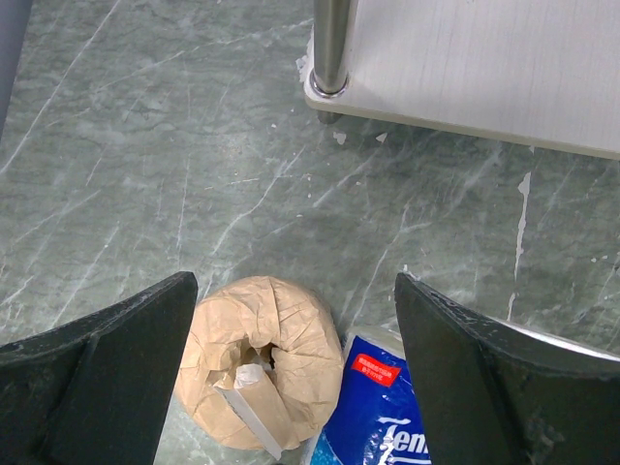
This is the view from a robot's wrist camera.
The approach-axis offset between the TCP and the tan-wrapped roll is three centimetres.
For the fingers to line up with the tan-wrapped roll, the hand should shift three centimetres to the left.
